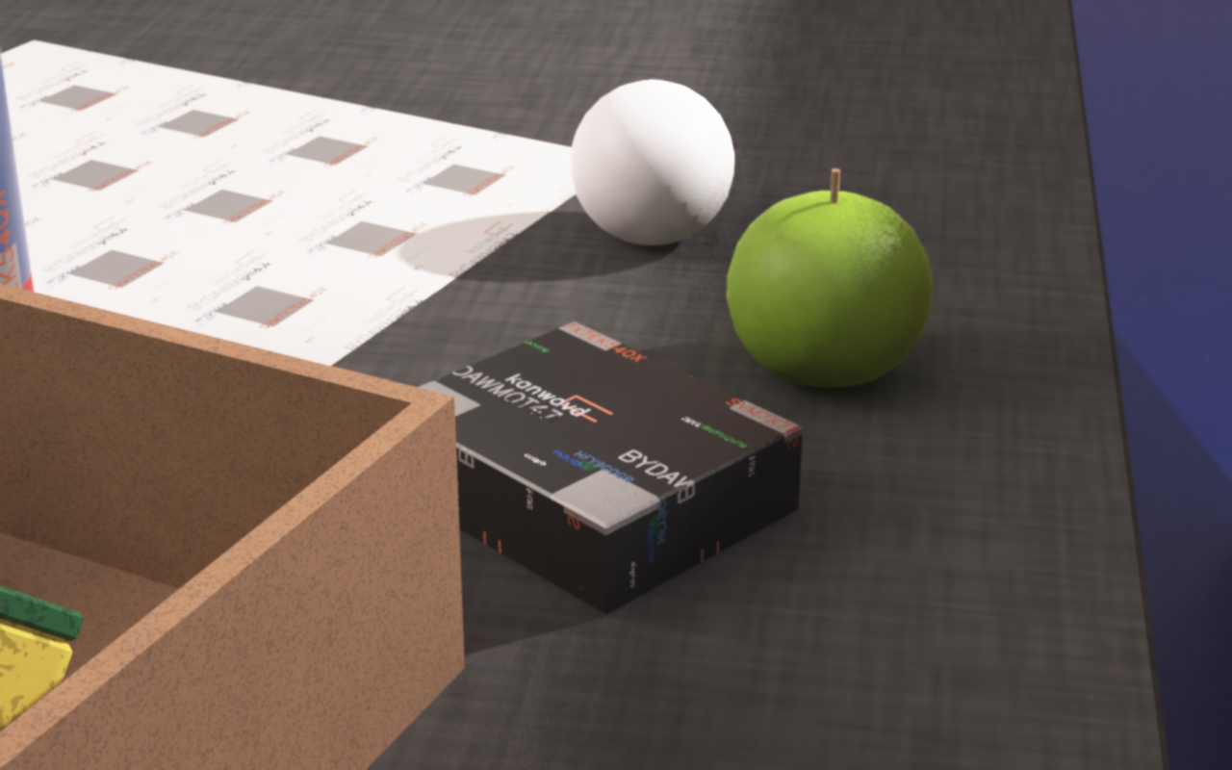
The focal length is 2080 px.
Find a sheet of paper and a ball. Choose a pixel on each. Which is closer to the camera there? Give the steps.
Sheet of paper: pixel (254, 200), depth ≈ 76.5 cm
Ball: pixel (652, 163), depth ≈ 69.5 cm
Comparison: 69.5 < 76.5
Answer: ball
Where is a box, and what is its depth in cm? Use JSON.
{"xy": [611, 464], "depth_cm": 54.1}
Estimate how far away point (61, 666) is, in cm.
42.1
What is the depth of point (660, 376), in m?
0.585
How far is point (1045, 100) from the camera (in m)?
0.862
